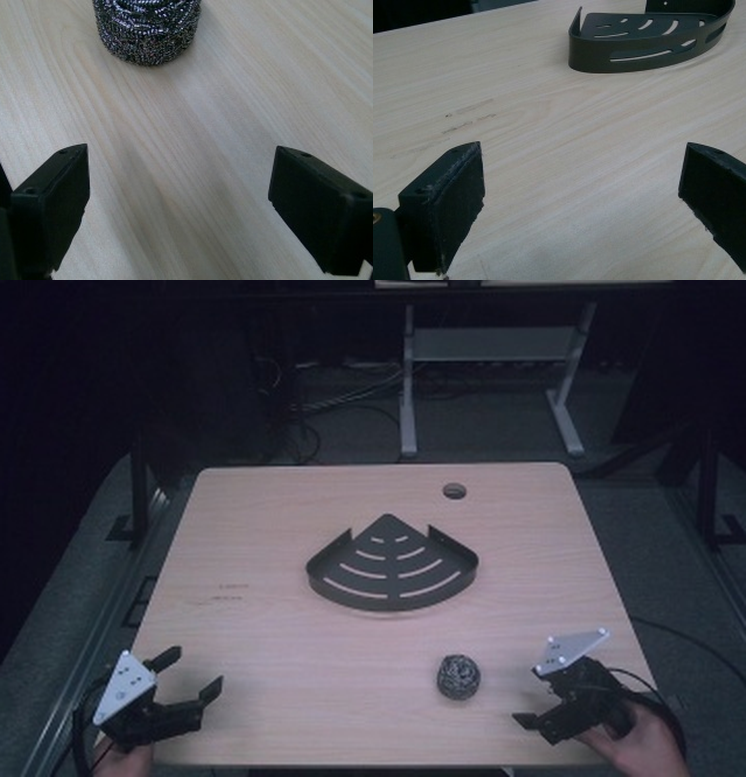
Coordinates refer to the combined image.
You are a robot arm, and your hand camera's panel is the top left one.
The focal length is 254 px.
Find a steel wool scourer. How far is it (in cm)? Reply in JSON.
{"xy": [148, 29], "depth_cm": 11.9}
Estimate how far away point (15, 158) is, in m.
0.141
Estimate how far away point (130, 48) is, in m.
0.130
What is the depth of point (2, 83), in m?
0.152
